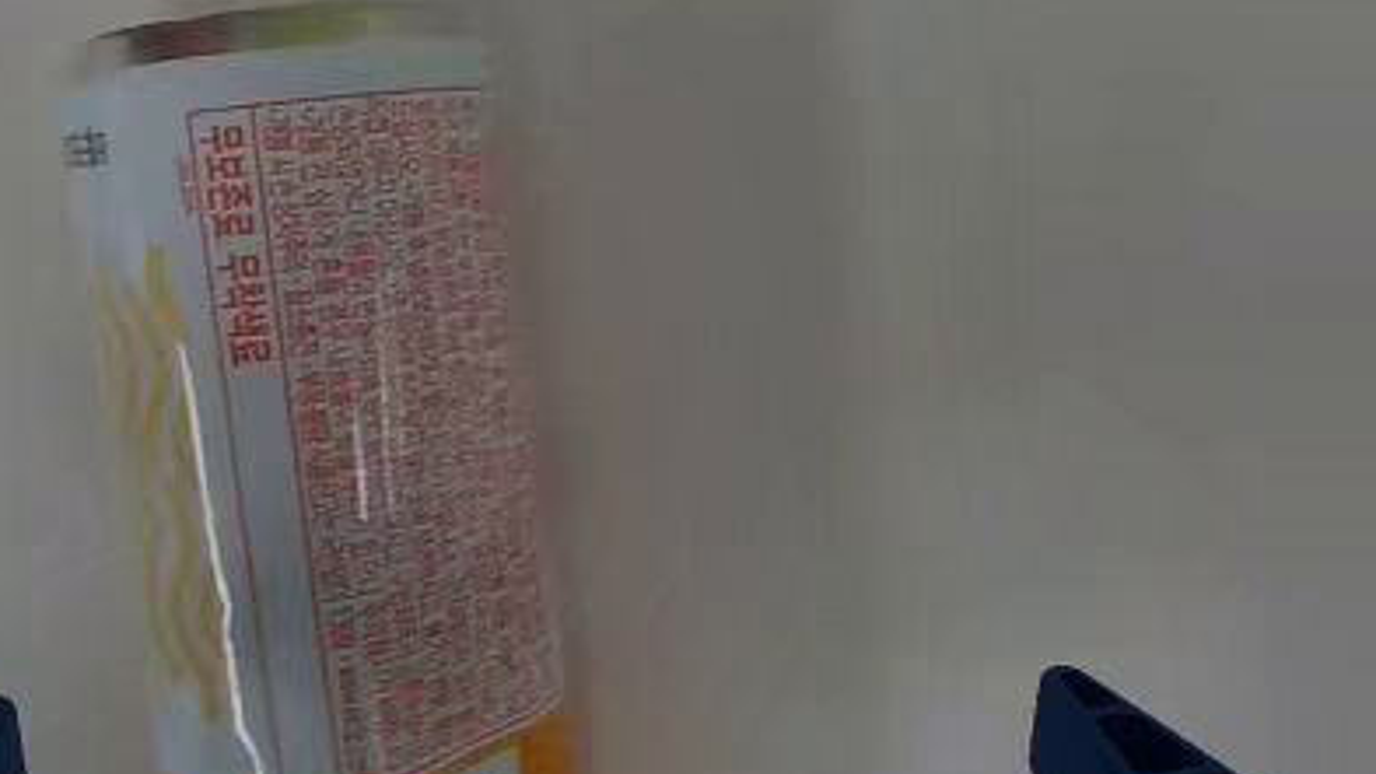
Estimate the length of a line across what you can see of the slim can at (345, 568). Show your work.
Actual size: about 5.0 cm
Edges: (146, 598), (551, 539)
Size in pixels = sqrt((551 - 146)^2 + (598 - 539)^2) = 409 px
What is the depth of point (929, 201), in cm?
18.1
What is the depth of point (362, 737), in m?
0.15
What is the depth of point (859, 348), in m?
0.19
